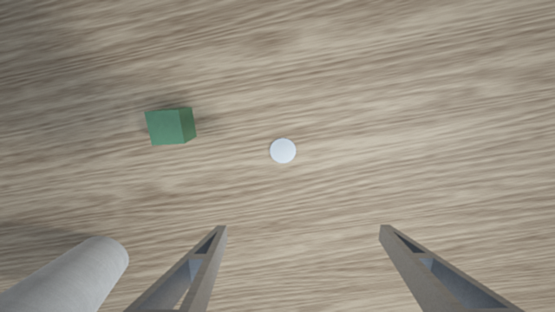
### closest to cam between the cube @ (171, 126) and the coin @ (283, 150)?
The cube

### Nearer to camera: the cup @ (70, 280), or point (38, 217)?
The cup @ (70, 280)

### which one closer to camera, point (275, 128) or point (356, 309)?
Point (275, 128)

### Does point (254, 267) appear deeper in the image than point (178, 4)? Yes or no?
Yes

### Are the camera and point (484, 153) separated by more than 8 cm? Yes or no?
Yes

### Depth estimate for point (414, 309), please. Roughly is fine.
26 cm

